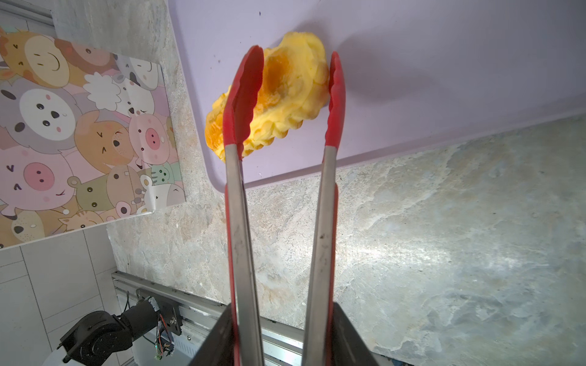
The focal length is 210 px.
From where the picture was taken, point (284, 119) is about 16.8 cm away.
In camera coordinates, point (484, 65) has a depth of 12.9 cm.
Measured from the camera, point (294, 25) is 19.1 cm away.
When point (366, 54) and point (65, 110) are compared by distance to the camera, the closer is point (366, 54).
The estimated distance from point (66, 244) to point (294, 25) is 79.5 cm.
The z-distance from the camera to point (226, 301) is 33.9 cm.
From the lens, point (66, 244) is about 58.9 cm away.
